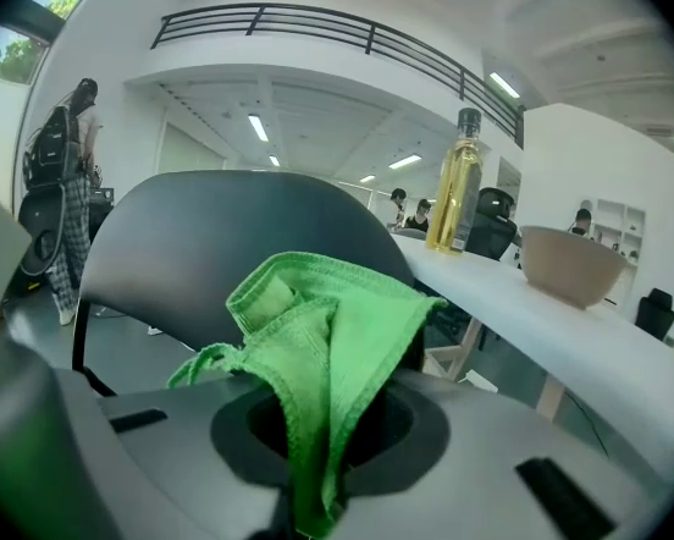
Q: Camera distance of the surface at 394,139?
A: About 2.99 m.
Q: Does the surface at 307,103 or the surface at 379,188 sit farther from the camera?
A: The surface at 379,188.
Q: Relative to the camera, is the surface at 443,122 nearer than the surface at 382,178? (yes/no)
A: Yes.
